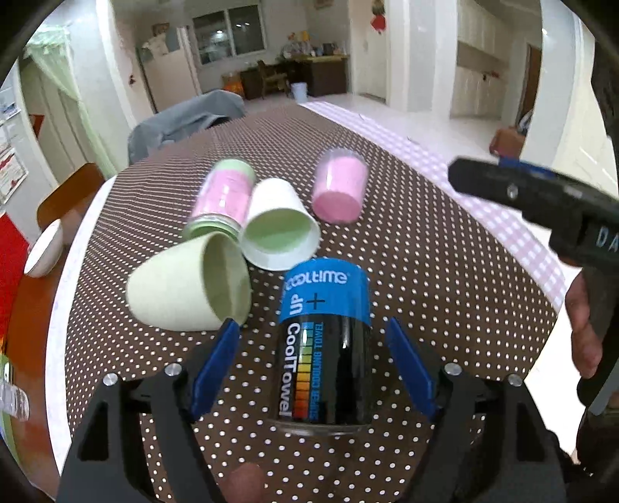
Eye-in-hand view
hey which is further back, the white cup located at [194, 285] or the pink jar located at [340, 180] pink jar
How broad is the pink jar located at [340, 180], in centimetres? 5.5
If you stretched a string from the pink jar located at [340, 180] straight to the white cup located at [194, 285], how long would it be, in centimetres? 17.1
